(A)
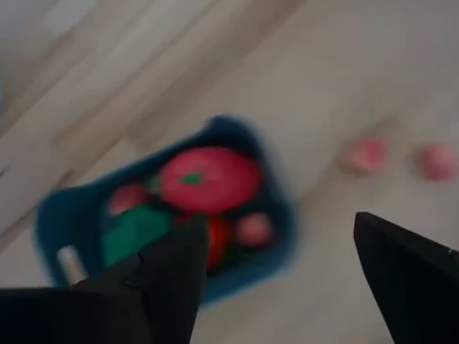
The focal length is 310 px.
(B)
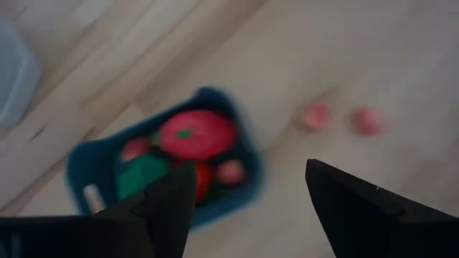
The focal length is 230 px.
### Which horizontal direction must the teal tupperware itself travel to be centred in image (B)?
right

